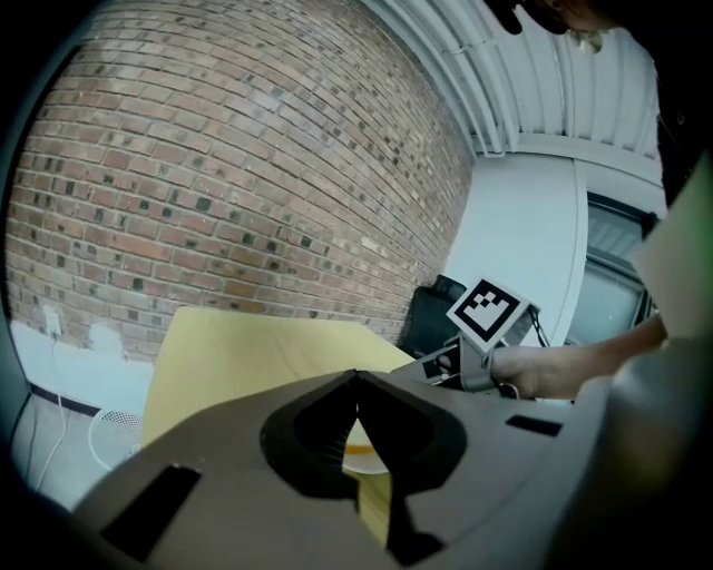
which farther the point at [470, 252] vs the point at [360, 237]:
The point at [470, 252].
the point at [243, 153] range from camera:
0.407 metres.
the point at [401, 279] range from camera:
1.132 metres.
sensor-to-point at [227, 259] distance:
0.495 metres.
